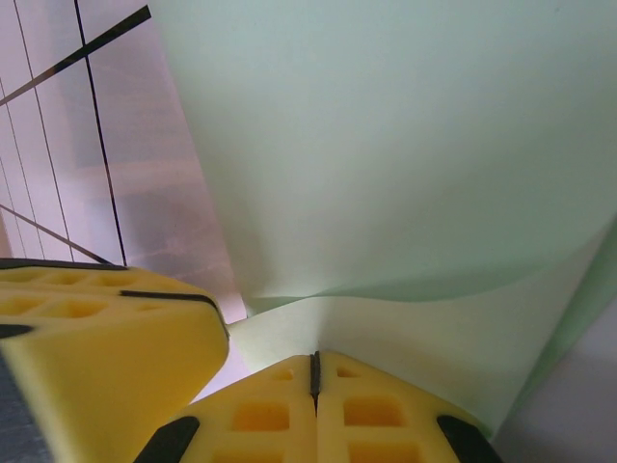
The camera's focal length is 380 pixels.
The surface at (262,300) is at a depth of 107 millimetres.
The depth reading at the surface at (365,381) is 75 millimetres.
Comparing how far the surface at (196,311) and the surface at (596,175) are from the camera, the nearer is the surface at (596,175).
